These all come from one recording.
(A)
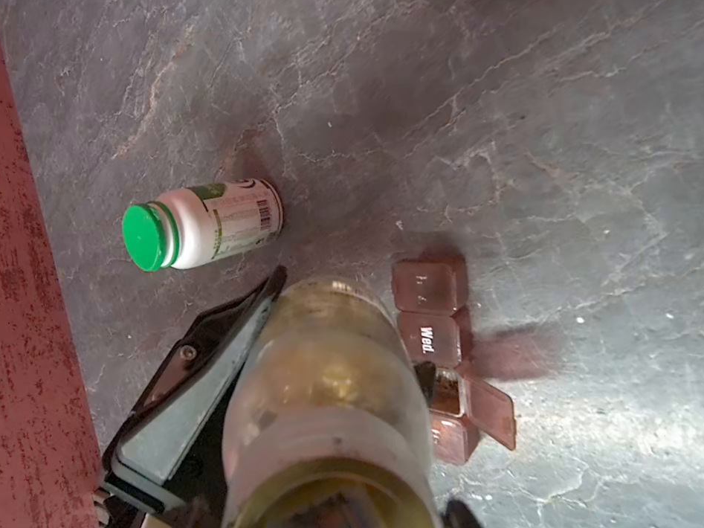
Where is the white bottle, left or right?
left
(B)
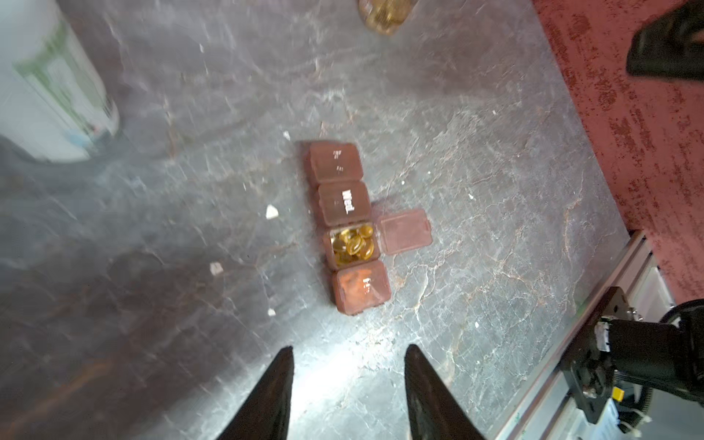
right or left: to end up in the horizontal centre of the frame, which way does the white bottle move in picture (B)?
right
